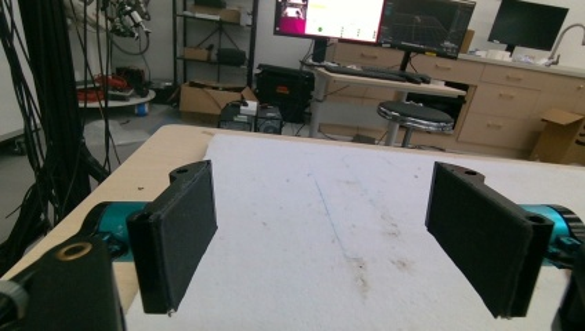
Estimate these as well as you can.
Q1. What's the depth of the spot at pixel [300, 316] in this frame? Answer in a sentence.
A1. That's 0.6 ft.

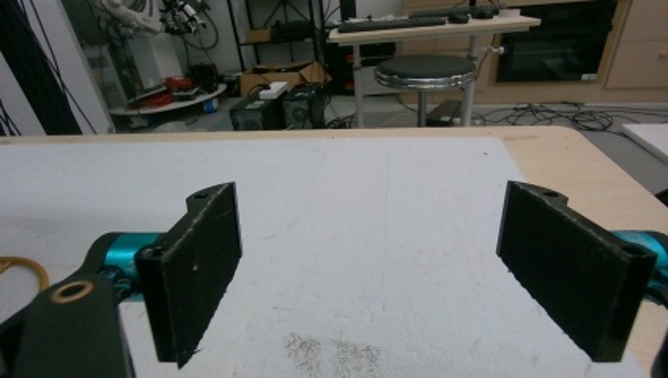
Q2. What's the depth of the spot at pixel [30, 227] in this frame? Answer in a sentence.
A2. That's 1.0 ft.

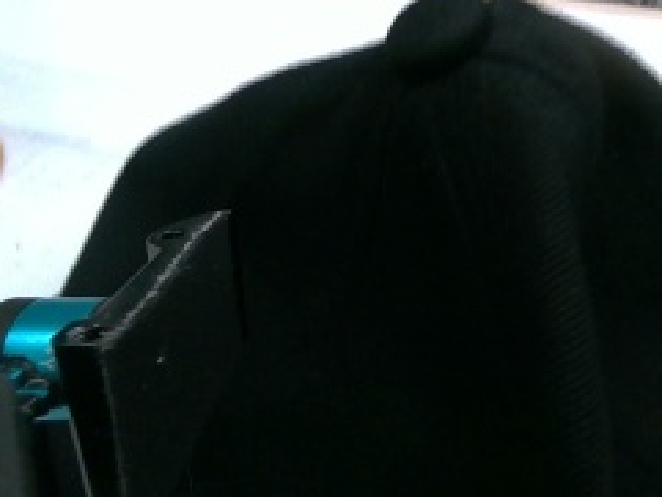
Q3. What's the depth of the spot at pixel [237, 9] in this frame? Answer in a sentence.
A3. That's 1.3 ft.

